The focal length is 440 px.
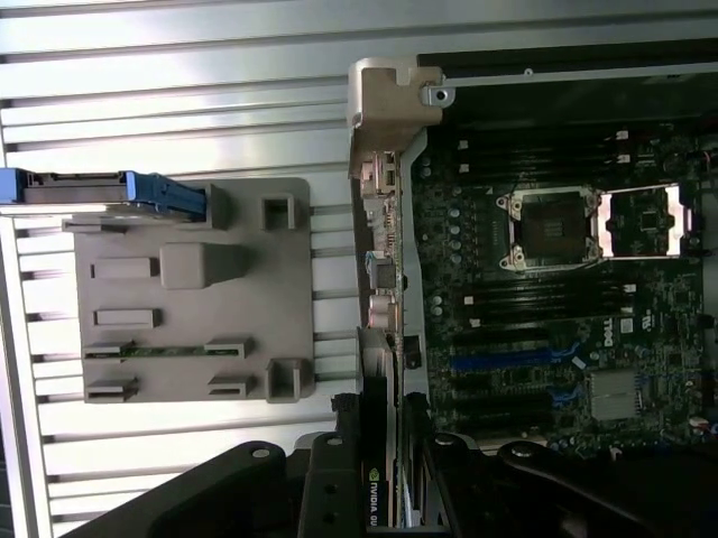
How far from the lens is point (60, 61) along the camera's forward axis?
40.4 centimetres

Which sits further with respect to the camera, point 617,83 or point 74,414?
point 74,414

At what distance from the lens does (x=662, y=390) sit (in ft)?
1.359

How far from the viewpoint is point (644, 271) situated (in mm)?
406

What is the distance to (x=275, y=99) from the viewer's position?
1.340ft

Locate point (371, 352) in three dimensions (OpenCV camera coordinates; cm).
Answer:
(0.5, 2.7, 15.1)

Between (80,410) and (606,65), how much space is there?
51.3cm

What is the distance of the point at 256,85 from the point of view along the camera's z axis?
16.04 inches

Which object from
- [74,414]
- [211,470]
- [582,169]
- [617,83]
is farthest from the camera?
[74,414]

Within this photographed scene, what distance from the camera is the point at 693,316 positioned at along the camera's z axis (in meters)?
0.411

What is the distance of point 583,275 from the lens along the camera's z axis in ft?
1.324

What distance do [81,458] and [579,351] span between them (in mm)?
490

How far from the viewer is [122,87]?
0.406 m

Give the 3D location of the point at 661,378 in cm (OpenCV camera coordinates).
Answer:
(28.7, 9.8, 41.3)

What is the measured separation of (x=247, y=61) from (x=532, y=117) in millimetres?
258

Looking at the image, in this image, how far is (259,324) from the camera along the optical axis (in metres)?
0.416

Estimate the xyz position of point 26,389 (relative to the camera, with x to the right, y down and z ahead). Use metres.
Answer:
(-0.320, 0.111, 0.421)

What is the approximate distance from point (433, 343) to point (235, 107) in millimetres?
286

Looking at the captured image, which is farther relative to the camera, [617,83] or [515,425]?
[515,425]

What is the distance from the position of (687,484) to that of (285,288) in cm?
37.8

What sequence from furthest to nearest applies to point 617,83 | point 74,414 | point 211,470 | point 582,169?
point 74,414 > point 582,169 > point 617,83 > point 211,470

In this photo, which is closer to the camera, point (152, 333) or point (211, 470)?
point (211, 470)

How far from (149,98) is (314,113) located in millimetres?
154
